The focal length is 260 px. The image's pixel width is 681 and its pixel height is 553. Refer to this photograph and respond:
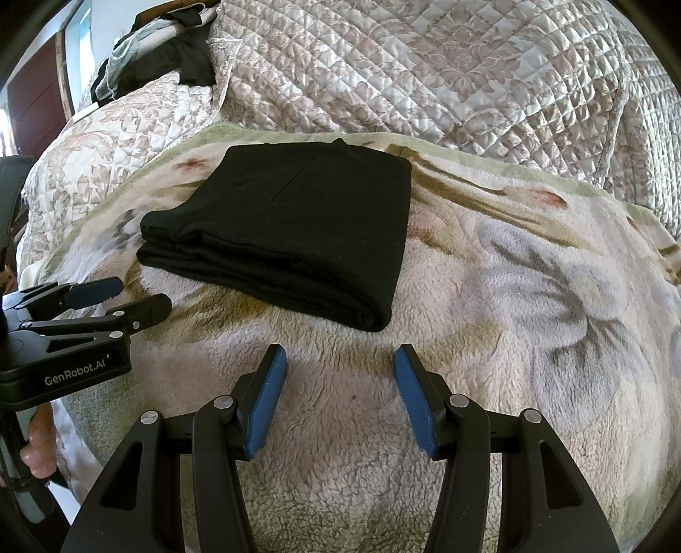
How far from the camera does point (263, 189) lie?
18.1cm

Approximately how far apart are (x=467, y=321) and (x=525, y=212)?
0.18 m

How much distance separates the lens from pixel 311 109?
399 mm

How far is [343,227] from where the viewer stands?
14.7cm

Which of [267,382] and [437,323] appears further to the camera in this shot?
[437,323]

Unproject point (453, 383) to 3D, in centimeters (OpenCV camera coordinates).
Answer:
(5.2, 4.5, 10.6)

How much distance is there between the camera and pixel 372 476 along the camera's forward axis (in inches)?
3.23

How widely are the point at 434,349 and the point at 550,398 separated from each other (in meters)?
0.07

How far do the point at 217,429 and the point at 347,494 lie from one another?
0.186ft

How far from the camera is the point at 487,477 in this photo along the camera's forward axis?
42 millimetres

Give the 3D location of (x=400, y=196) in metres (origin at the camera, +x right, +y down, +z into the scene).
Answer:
(0.046, -0.066, 0.183)

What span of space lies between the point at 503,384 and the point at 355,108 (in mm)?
450

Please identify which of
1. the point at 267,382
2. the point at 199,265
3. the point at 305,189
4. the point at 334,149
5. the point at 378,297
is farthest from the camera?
the point at 334,149

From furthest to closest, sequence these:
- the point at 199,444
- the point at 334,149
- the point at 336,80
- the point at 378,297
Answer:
the point at 336,80
the point at 334,149
the point at 378,297
the point at 199,444

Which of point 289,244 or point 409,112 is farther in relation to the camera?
point 409,112

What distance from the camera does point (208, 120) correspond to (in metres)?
0.42

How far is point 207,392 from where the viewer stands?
0.11 meters

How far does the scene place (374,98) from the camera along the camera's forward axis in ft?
1.17

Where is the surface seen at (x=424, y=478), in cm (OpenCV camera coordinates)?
(3.4, 7.6, 7.9)

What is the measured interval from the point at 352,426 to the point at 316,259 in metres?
0.07

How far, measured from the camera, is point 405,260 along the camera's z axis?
0.17m

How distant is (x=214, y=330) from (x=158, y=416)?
0.237ft

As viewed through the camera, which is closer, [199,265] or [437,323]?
[437,323]
